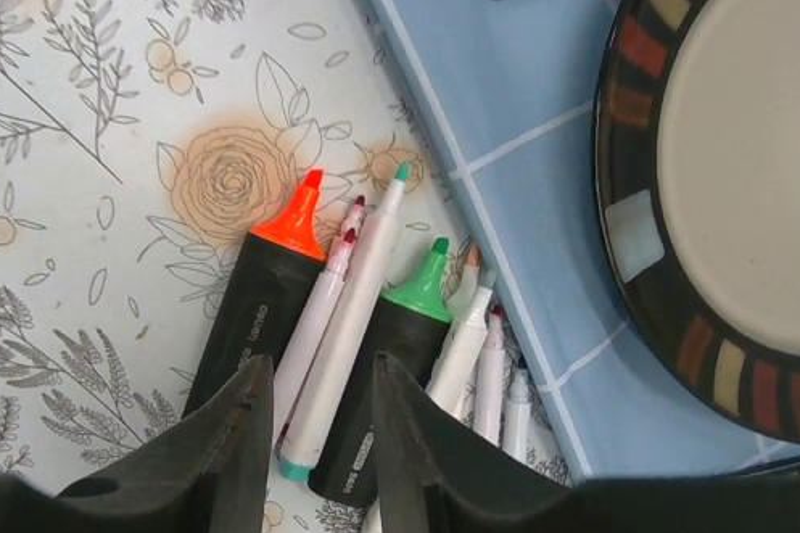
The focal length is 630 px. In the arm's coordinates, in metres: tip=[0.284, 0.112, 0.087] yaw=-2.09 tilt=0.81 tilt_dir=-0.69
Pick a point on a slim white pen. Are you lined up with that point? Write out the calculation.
Slim white pen: pixel (319, 398)
Spot straight below the gripper: (293, 334)
Gap right in the image ≈ 0.008 m
Gap up in the image ≈ -0.021 m
Image right, in the arm's axes = (cos(yaw), sin(yaw)) = (cos(-2.09), sin(-2.09)) = (-0.496, -0.868)
Image up, in the arm's axes = (-sin(yaw), cos(yaw)) = (0.868, -0.496)
Move = gap right * image right + gap up * image up = 0.008 * (-0.496, -0.868) + (-0.021) * (0.868, -0.496) = (-0.022, 0.003) m
New position = tip + move = (0.284, 0.112) + (-0.022, 0.003) = (0.262, 0.115) m
Distance to move = sqrt((-0.022)^2 + 0.003^2) = 0.022 m
Lined up (within 0.02 m)? 0.022 >= 0.02, so no
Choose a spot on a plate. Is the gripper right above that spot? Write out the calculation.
Plate: pixel (720, 108)
Spot straight below the gripper: (293, 334)
Gap right in the image ≈ 0.157 m
Gap up in the image ≈ 0.080 m
Image right, in the arm's axes = (cos(yaw), sin(yaw)) = (cos(-2.09), sin(-2.09)) = (-0.496, -0.868)
Image up, in the arm's axes = (-sin(yaw), cos(yaw)) = (0.868, -0.496)
Move = gap right * image right + gap up * image up = 0.157 * (-0.496, -0.868) + 0.080 * (0.868, -0.496) = (-0.008, -0.176) m
New position = tip + move = (0.284, 0.112) + (-0.008, -0.176) = (0.276, -0.064) m
Distance to move = sqrt((-0.008)^2 + (-0.176)^2) = 0.176 m
Lined up (within 0.02 m)? 0.176 >= 0.02, so no
